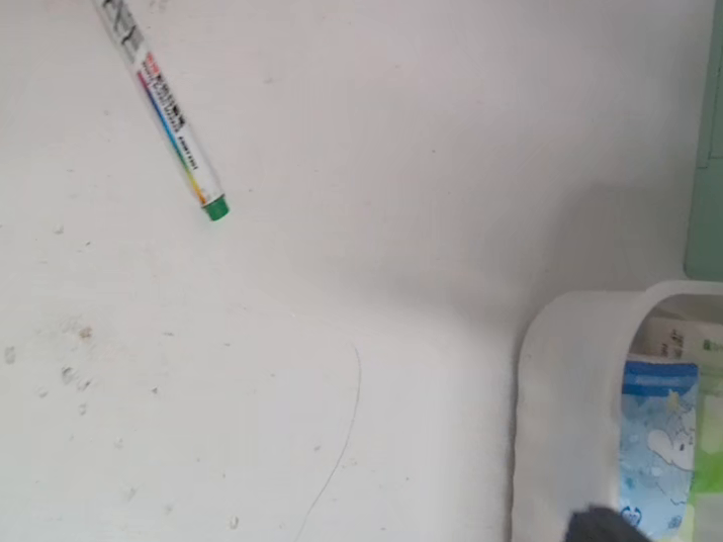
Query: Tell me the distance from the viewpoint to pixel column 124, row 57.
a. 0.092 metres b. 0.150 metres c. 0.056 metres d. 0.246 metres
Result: d
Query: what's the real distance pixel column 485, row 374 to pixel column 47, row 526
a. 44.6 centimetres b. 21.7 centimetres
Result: b
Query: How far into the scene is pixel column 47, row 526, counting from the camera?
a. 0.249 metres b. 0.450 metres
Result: a
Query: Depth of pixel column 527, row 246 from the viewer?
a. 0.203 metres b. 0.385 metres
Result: b
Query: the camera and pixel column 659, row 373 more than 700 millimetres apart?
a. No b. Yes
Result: a
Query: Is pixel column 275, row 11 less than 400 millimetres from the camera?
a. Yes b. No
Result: a
